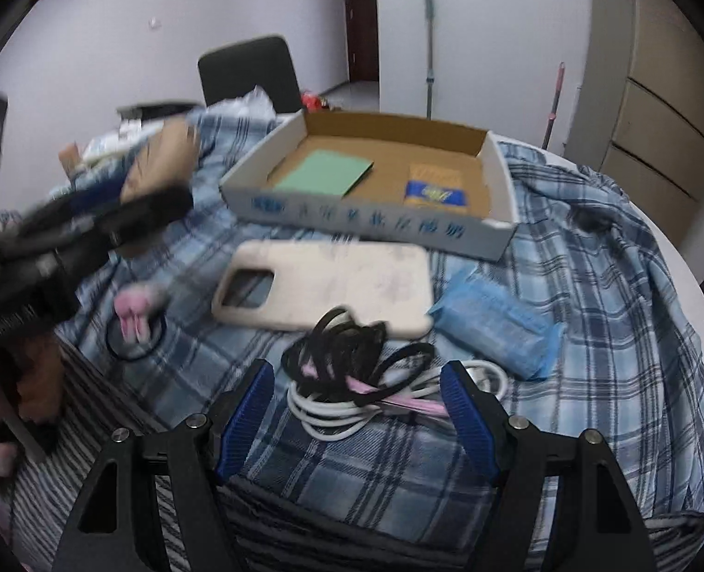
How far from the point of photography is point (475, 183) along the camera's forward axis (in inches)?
10.54

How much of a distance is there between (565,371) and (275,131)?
35.0cm

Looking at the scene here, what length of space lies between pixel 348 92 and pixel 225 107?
3.35 metres

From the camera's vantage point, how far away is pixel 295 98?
3.152 ft

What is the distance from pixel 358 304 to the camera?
17.3cm

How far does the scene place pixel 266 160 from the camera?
276 mm

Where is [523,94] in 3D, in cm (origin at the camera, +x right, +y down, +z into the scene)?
(76.0, -85.2, 87.7)

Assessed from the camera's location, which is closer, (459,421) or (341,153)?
(459,421)

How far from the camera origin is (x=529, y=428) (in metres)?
0.07

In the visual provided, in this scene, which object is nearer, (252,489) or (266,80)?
(252,489)

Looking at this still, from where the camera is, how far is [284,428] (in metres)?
0.14

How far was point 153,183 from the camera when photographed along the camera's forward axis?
0.10 meters

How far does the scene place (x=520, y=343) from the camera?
135mm

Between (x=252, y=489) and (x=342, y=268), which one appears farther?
(x=342, y=268)

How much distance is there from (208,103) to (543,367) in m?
1.22

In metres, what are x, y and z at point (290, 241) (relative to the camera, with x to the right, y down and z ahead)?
(-0.050, -0.036, 0.227)

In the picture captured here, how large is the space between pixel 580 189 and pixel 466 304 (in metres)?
0.23
